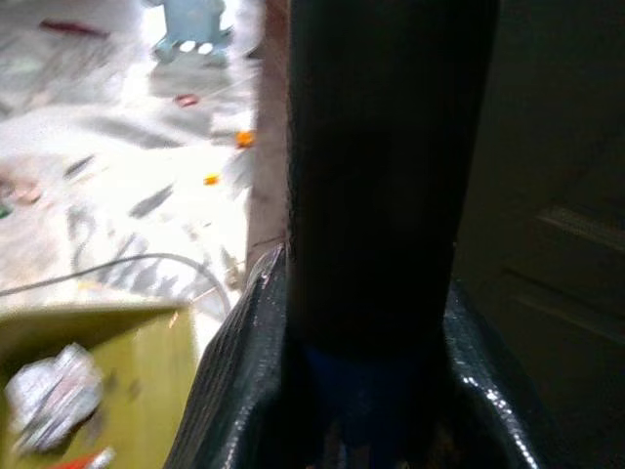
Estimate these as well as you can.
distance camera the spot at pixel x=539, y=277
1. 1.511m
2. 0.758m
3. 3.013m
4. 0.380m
4. 0.380m

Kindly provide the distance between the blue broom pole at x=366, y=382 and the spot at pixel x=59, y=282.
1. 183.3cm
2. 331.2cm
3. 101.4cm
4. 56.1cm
3. 101.4cm

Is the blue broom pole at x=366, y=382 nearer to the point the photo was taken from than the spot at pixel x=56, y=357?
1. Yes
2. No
1. Yes

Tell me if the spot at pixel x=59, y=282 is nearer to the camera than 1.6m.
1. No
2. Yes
2. Yes

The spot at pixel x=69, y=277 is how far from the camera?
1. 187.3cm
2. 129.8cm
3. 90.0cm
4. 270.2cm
3. 90.0cm

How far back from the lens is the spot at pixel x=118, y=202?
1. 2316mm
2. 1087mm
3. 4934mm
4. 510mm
2. 1087mm

